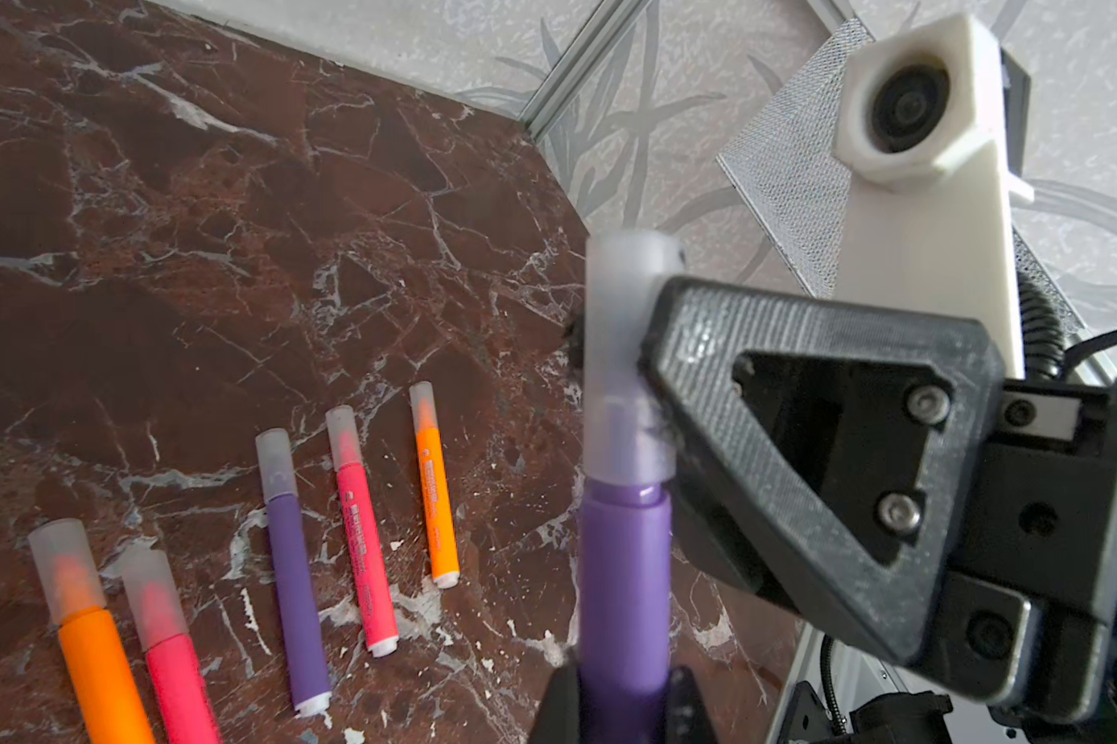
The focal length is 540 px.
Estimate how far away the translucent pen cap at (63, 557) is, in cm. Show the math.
True size ≈ 3.7 cm
Edge pixels: (53, 522), (80, 612)
Size in pixels = sqrt((80 - 53)^2 + (612 - 522)^2) = 94 px
Depth = focal length * true size / size in pixels = 540 * 3.7 / 94 = 21.3 cm
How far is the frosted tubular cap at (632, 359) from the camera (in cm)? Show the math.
True size ≈ 3.5 cm
Edge pixels: (629, 485), (636, 230)
Size in pixels = sqrt((636 - 629)^2 + (485 - 230)^2) = 255 px
Depth = focal length * true size / size in pixels = 540 * 3.5 / 255 = 7.4 cm
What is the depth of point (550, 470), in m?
0.45
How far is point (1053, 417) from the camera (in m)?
0.12
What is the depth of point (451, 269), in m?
0.49
